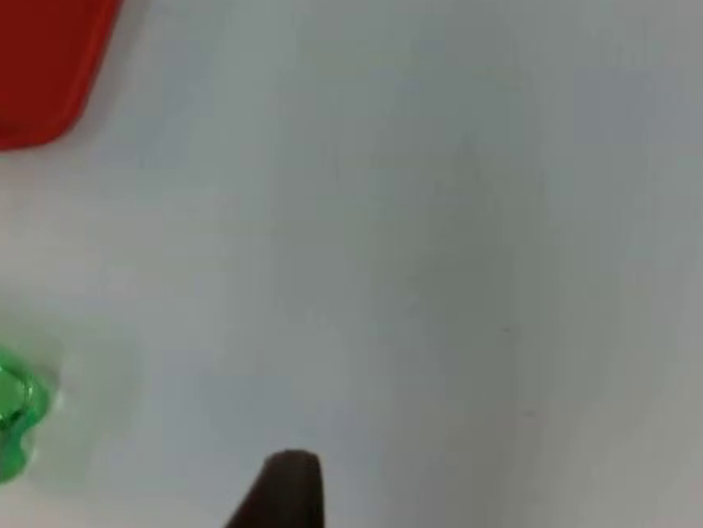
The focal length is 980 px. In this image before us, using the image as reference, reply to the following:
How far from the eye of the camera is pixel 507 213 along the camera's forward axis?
0.442m

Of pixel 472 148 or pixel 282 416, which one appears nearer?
pixel 282 416

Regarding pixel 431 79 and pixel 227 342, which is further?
pixel 431 79

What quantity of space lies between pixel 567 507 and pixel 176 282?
0.632ft

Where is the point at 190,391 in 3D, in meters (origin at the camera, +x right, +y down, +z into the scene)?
(-0.069, 0.055, 0.420)

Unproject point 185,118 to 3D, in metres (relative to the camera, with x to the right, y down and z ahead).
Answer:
(-0.076, -0.067, 0.450)

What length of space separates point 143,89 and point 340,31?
0.313ft

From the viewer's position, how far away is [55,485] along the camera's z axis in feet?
1.348

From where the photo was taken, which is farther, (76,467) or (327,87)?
(327,87)

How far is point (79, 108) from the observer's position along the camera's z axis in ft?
1.458

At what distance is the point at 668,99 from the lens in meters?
0.457

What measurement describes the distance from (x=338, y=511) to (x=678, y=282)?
0.589 feet

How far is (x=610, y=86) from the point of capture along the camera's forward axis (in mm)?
458

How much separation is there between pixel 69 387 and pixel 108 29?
165 mm

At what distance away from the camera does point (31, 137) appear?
43.9 cm

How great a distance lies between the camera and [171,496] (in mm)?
410

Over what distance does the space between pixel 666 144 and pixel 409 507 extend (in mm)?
203

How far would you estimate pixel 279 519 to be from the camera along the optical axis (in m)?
0.094

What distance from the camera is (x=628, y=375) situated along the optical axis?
42.5cm

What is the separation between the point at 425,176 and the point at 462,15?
83 mm

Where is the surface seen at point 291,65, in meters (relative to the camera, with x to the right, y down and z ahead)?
(-0.028, -0.093, 0.457)
